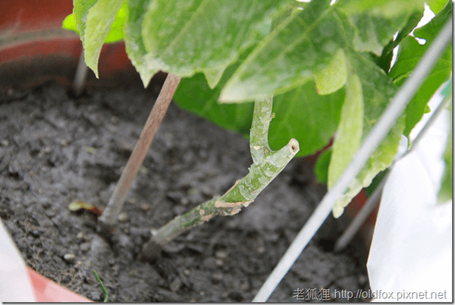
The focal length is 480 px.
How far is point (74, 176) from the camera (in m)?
0.298
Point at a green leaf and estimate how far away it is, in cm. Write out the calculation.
Pixel: (286, 110)
Edges: (175, 95), (337, 124)
Span in pixels = √((337 - 175)² + (124 - 95)²) = 165 px
Physical span ≈ 10.8 cm
Distance from the camera = focal length · physical span / span in pixels = 480 · 10.8 / 165 = 31.4 cm
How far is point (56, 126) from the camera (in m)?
0.318
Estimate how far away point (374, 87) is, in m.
0.180
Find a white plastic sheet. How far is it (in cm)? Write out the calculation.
Pixel: (414, 228)
Edges: (405, 301), (431, 104)
Span in pixels = √((431 - 405)² + (301 - 104)²) = 199 px
Physical span ≈ 10.3 cm
Distance from the camera = focal length · physical span / span in pixels = 480 · 10.3 / 199 = 24.8 cm
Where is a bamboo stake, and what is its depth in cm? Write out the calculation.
Pixel: (138, 155)
Edges: (101, 234), (174, 75)
Span in pixels = √((174 - 101)² + (234 - 75)²) = 175 px
Physical span ≈ 9.2 cm
Distance from the camera = focal length · physical span / span in pixels = 480 · 9.2 / 175 = 25.2 cm
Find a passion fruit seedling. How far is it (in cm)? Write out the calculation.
Pixel: (240, 188)
Edges: (149, 259), (296, 139)
Span in pixels = √((296 - 149)² + (259 - 139)²) = 190 px
Physical span ≈ 8.7 cm
Distance from the camera = focal length · physical span / span in pixels = 480 · 8.7 / 190 = 22.0 cm
